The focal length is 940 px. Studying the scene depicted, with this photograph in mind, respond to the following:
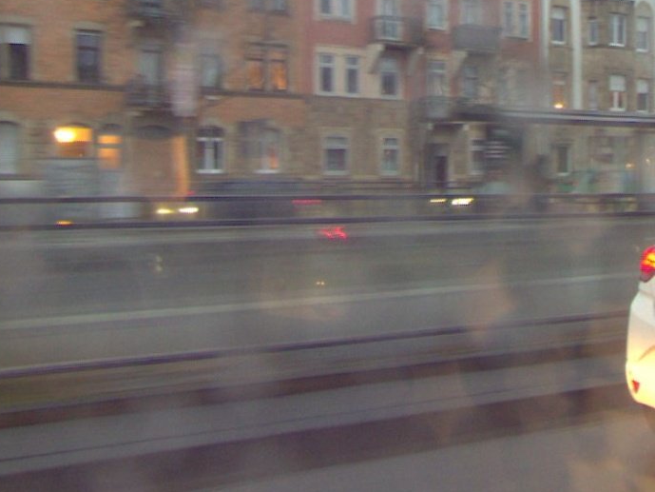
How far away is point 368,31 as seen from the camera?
44286 mm

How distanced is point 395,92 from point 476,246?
1569 inches

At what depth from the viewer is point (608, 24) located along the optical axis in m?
52.2

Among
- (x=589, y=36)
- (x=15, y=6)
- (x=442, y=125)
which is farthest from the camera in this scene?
(x=589, y=36)

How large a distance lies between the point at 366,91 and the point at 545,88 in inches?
470

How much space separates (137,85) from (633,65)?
31.1m

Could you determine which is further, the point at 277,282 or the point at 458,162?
the point at 458,162

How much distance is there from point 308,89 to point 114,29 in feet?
31.2

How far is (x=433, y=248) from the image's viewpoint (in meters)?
16.0

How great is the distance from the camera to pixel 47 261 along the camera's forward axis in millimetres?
4648

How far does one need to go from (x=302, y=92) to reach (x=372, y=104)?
3873 millimetres

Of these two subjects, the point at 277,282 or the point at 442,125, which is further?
the point at 442,125

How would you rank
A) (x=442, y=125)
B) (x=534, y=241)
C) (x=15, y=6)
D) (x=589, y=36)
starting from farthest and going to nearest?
1. (x=589, y=36)
2. (x=442, y=125)
3. (x=15, y=6)
4. (x=534, y=241)

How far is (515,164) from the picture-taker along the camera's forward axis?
21.1 metres

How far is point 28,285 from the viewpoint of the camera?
15.4 feet

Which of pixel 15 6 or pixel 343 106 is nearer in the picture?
pixel 15 6

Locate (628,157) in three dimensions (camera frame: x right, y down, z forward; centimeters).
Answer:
(812, -230, 2509)

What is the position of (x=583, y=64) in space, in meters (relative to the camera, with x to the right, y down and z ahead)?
(14.33, -9.79, 51.82)

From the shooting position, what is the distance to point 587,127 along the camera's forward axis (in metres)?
52.0

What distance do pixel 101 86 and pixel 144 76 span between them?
1.80 m

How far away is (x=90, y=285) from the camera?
490 centimetres

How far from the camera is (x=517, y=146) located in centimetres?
2102

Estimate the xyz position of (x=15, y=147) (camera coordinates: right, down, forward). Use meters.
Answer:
(-12.06, -3.66, 36.01)
